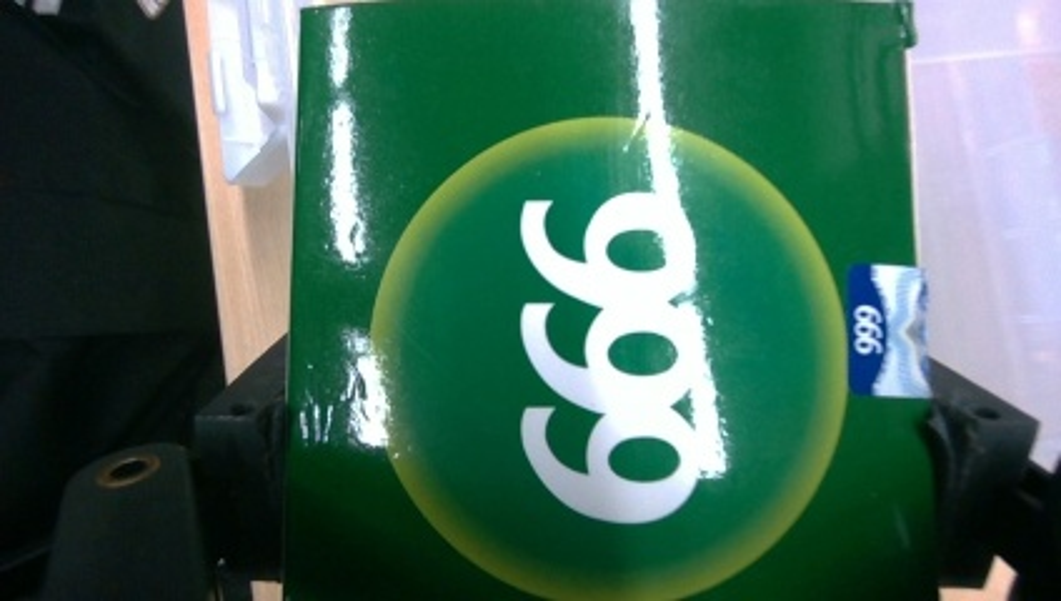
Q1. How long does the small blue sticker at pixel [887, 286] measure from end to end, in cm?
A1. 1.5 cm.

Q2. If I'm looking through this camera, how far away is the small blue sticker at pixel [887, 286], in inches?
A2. 2.5 in from the camera.

